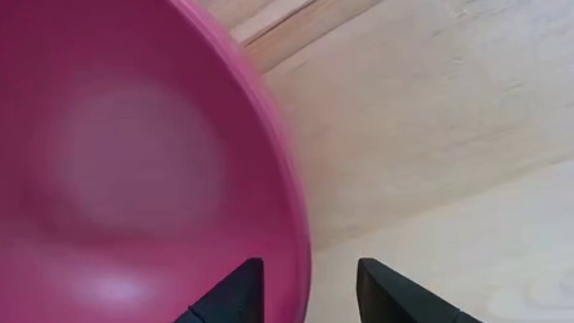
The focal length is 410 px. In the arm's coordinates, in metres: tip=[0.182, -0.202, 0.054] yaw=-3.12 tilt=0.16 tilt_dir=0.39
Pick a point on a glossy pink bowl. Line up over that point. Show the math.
Glossy pink bowl: pixel (73, 179)
Going straight down, the gripper lands at: (326, 193)
Error right in the image ~ -0.114 m
Error up in the image ~ 0.001 m
Image right, in the arm's axes = (cos(yaw), sin(yaw)) = (cos(-3.12), sin(-3.12)) = (-1.000, -0.022)
Image up, in the arm's axes = (-sin(yaw), cos(yaw)) = (0.022, -1.000)
Move = error right * image right + error up * image up = -0.114 * (-1.000, -0.022) + 0.001 * (0.022, -1.000) = (0.114, 0.002) m
Target = tip + move = (0.182, -0.202) + (0.114, 0.002) = (0.296, -0.200) m
Length of the move = sqrt(0.114**2 + 0.002**2) = 0.114 m
Lined up before the move (within 0.02 m)? 0.114 >= 0.02, so no
